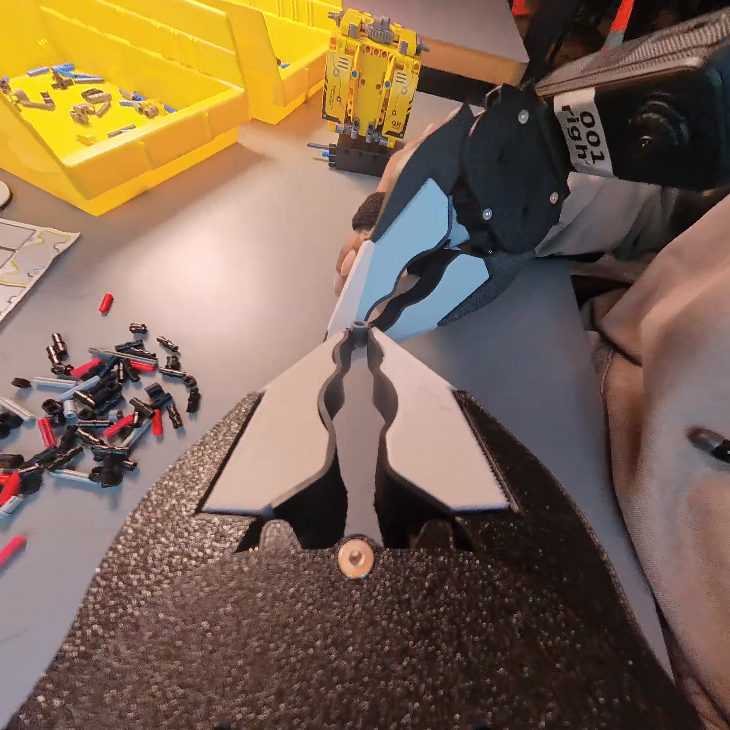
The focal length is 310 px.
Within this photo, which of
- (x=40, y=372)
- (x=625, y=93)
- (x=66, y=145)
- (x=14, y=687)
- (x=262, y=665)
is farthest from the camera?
(x=66, y=145)

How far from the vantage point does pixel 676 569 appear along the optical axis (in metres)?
0.17

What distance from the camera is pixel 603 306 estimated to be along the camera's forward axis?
29.2cm

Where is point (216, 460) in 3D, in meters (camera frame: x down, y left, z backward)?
(0.023, 0.036, -0.074)

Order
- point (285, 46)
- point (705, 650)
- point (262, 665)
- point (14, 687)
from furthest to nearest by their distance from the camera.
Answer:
1. point (285, 46)
2. point (705, 650)
3. point (14, 687)
4. point (262, 665)

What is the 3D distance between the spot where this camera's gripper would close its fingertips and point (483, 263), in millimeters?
80

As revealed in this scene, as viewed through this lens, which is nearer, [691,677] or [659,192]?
[691,677]

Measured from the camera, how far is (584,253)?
0.32 m

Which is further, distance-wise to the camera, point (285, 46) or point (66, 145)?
point (285, 46)

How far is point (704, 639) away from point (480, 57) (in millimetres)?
693

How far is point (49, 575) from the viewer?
0.480 feet

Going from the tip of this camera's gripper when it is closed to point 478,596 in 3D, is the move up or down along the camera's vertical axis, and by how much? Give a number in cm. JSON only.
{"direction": "down", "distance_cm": 5.0}

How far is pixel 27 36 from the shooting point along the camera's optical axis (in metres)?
0.35

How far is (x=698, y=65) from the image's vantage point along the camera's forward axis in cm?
8.2

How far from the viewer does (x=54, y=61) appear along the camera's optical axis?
14.97 inches

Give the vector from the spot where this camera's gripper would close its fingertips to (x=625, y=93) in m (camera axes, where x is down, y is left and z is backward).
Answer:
(-0.079, -0.090, 0.047)

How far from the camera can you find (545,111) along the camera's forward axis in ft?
0.48

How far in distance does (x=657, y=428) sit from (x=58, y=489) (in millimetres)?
343

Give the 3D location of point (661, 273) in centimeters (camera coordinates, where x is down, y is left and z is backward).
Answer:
(-7.2, -23.1, -23.9)

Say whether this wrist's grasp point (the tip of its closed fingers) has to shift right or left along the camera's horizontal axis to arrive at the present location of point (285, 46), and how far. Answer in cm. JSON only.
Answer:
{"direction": "left", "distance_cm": 12.1}

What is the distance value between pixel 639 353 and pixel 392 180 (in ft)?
0.80

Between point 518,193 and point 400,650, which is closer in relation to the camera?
point 400,650

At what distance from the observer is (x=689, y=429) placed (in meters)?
0.18

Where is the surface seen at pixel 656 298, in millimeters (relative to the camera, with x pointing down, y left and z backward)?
(-52, -228, -239)

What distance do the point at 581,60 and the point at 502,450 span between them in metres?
0.18

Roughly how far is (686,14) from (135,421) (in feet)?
12.40

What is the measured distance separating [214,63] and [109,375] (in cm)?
33.4
